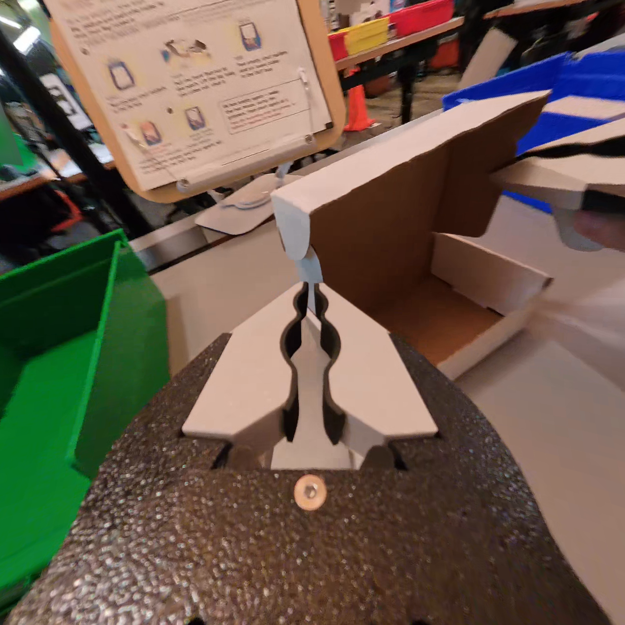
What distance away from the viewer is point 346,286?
21.0 centimetres

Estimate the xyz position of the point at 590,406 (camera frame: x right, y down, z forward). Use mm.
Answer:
(189, 63, 178)

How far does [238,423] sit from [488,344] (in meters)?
0.20

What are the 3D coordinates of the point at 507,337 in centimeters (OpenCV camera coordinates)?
(15.6, 2.0, 21.0)

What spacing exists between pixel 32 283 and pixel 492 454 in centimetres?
44.6

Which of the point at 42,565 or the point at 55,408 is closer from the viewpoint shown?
the point at 42,565

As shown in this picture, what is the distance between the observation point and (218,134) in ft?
1.22

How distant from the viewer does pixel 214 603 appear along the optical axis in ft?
0.12

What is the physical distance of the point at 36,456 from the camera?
0.805 ft

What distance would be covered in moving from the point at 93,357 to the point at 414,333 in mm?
242

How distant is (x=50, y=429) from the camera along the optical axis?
0.864ft

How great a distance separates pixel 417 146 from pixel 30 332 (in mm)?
465

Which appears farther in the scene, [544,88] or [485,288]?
[544,88]

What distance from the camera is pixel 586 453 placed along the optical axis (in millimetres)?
162

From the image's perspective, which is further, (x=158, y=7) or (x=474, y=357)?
(x=158, y=7)

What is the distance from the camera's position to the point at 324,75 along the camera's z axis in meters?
0.38

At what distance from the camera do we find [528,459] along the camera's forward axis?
166 mm

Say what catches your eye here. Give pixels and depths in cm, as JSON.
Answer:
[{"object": "green bin", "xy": [50, 372], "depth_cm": 32.0}]
